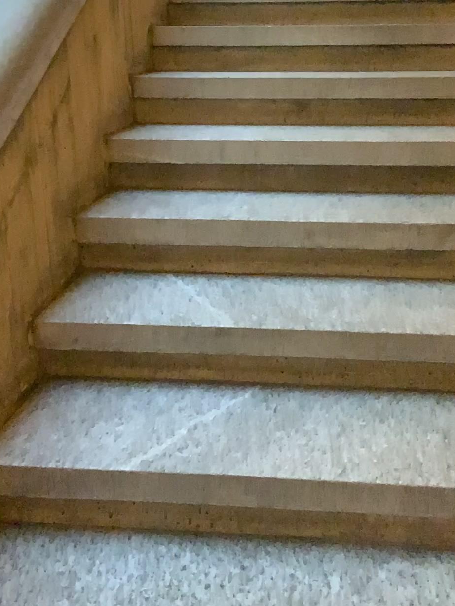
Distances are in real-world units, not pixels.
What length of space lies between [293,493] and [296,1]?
216cm

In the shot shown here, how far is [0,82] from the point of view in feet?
5.65

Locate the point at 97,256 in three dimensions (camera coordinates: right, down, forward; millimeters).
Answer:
(-336, -121, 2049)

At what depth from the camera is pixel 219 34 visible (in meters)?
2.81

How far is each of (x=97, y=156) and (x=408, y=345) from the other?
1048 mm

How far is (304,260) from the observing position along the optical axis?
1.97m

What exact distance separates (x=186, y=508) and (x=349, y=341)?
18.6 inches

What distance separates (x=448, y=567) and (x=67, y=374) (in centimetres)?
89

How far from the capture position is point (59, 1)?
2.02 metres

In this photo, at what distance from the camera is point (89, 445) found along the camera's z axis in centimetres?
152

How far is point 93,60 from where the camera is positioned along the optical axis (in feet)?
7.00

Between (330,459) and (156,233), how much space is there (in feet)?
2.70

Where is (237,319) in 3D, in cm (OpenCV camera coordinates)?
(2, 3, 170)

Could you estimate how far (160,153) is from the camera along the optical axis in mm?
2201

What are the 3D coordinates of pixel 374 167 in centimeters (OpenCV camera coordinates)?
(41, -37, 215)

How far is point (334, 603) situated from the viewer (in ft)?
4.33

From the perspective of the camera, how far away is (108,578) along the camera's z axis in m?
1.39

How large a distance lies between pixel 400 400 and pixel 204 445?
1.43 feet
